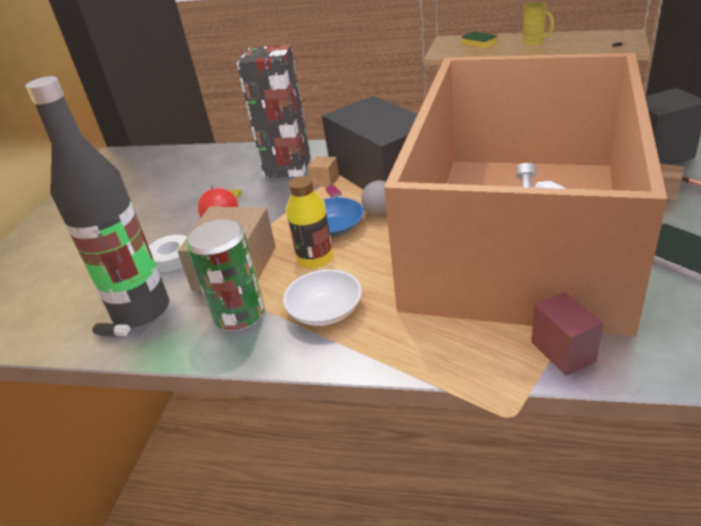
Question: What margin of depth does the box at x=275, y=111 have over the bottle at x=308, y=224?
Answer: 18.5 cm

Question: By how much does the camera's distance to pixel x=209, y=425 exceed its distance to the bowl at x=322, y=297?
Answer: 66.7 cm

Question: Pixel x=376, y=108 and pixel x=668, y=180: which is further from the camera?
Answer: Pixel x=376, y=108

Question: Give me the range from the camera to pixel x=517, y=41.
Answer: 195.6 cm

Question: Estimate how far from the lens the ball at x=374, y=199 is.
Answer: 84.5 cm

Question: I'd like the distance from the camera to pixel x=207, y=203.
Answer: 87.5 cm

